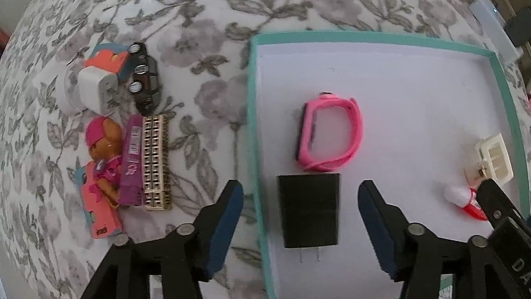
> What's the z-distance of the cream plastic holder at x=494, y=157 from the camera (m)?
0.170 metres
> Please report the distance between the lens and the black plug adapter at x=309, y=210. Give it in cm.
14.3 centimetres
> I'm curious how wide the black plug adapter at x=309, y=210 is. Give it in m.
0.039 metres
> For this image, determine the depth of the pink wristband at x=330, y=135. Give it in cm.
18.7 centimetres
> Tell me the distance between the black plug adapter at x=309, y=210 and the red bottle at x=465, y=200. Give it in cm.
14.6 centimetres
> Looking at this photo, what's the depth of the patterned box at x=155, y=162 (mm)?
159 millimetres
